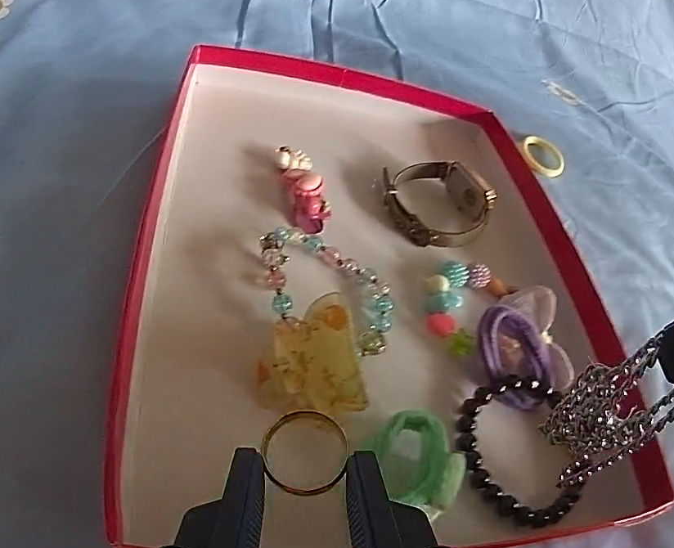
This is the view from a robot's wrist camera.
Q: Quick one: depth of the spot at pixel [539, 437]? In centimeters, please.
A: 19 cm.
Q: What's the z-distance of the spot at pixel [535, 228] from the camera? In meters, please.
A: 0.28 m.
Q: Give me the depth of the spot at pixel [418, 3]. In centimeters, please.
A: 48 cm.
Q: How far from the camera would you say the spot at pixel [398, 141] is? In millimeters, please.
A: 316 mm.
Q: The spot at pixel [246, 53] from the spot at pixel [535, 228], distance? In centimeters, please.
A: 20 cm.
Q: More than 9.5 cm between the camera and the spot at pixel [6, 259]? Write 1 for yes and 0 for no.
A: 1
